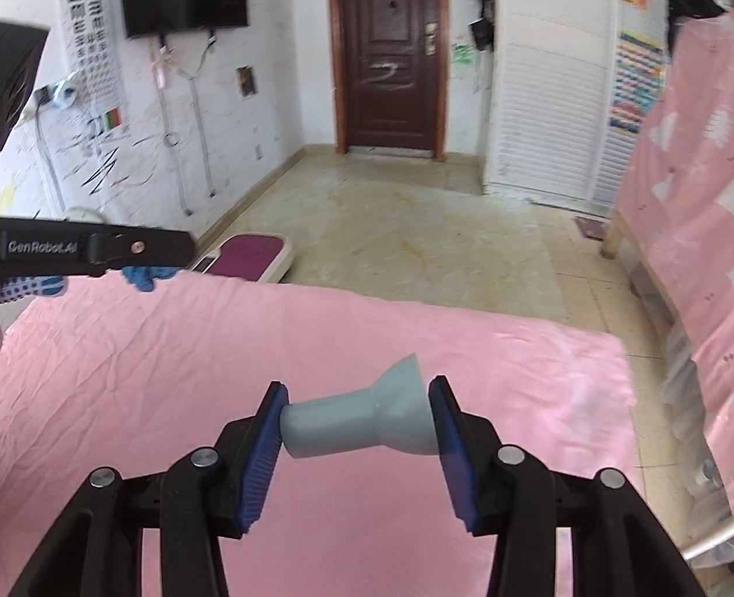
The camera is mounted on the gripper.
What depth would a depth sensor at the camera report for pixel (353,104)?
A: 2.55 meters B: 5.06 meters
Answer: A
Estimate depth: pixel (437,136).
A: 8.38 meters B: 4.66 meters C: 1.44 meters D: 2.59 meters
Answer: D
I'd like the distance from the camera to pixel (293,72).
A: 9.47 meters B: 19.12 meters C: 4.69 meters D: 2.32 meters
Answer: D
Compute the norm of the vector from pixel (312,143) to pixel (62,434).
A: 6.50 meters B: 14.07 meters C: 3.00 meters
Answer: C
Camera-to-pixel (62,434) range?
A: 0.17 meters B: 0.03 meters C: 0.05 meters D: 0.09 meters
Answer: A
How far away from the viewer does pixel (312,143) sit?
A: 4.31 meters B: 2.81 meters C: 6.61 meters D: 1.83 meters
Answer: B
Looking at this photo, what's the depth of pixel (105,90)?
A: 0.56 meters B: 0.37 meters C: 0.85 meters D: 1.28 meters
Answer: C
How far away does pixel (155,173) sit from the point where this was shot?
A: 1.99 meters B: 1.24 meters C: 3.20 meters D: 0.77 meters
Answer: B
